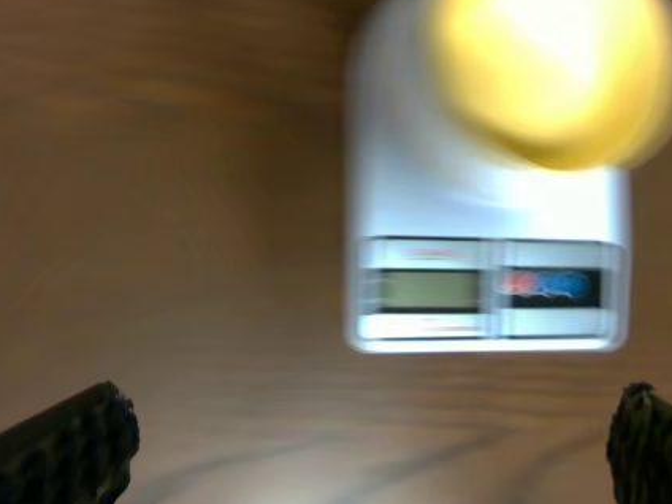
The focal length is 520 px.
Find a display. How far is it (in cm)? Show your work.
Pixel: (416, 289)
Edge pixels: (381, 291), (479, 291)
Span in pixels = 479 - 381 = 98 px
Physical span ≈ 5.4 cm
Depth = focal length × physical span / span in pixels = 520 × 5.4 / 98 = 28.7 cm
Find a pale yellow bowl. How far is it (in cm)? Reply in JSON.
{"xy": [557, 40], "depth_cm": 26.7}
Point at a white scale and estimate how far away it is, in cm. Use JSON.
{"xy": [490, 238], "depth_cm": 28.1}
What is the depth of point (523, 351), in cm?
30.0
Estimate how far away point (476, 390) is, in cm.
29.3
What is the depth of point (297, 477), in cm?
27.2
